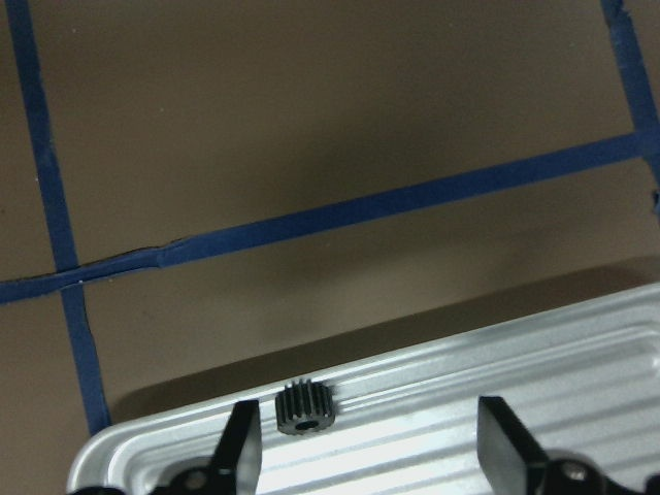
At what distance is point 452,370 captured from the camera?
0.607 ft

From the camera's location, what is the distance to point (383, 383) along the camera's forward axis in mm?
187

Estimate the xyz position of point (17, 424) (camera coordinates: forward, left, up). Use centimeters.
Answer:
(19.9, 13.2, -7.4)

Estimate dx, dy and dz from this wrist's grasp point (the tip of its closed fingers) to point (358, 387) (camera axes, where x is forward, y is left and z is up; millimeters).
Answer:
(27, 2, 3)

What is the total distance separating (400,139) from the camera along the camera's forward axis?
7.60 inches

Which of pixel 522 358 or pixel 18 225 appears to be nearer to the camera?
pixel 522 358

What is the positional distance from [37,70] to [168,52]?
5.9 cm

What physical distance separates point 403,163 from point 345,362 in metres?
0.083

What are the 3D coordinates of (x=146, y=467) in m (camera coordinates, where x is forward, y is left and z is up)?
(0.192, 0.074, -0.088)

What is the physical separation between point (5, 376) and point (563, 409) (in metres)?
0.226

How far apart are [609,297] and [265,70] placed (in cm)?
15.8

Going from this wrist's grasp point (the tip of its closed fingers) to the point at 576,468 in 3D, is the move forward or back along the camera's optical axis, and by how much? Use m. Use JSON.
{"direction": "back", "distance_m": 0.054}

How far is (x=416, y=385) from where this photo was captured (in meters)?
0.186

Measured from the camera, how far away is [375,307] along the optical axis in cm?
19.1

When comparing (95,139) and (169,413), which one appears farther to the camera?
(95,139)

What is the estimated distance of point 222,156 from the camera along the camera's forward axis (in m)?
0.198

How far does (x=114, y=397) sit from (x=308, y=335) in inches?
3.32

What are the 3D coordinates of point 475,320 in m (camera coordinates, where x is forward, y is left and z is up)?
(0.188, -0.056, -0.028)

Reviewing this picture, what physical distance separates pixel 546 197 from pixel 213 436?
161mm

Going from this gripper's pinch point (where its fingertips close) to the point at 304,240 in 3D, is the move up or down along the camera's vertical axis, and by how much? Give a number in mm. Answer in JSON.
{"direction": "up", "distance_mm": 60}

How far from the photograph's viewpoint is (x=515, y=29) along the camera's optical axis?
0.192 m

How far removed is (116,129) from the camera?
0.663 ft

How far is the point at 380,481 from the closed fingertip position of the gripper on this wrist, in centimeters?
4.2

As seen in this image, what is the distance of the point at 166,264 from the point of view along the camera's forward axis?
7.78 inches
